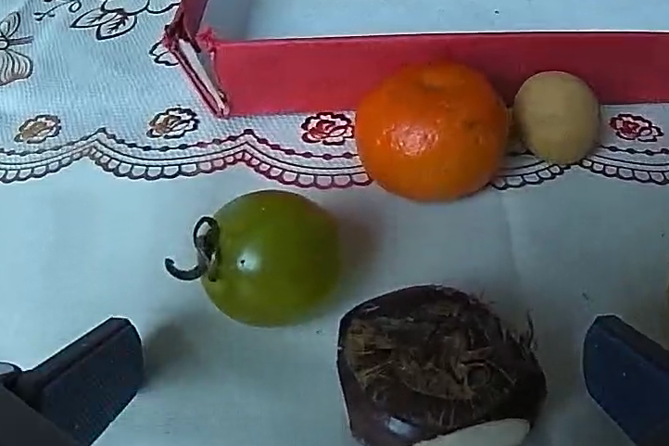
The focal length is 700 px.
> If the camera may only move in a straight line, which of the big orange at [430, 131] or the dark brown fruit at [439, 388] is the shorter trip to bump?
the dark brown fruit
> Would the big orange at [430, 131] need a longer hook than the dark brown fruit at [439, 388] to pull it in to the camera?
yes
